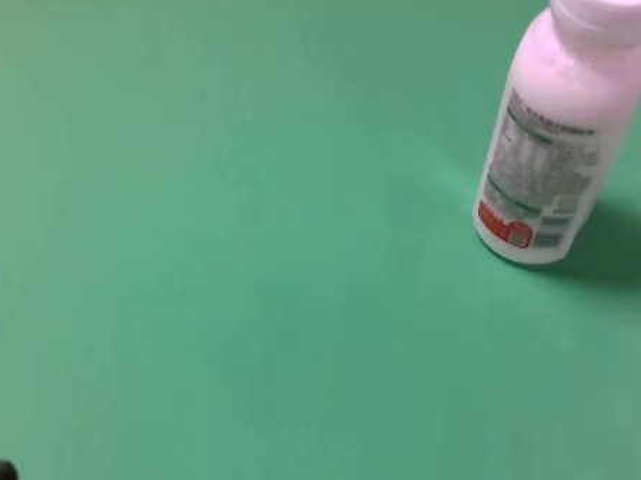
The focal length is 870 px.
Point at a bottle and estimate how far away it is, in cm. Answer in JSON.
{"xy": [561, 125], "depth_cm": 33.6}
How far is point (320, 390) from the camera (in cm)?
38.2
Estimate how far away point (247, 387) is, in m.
0.382
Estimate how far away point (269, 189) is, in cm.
44.0
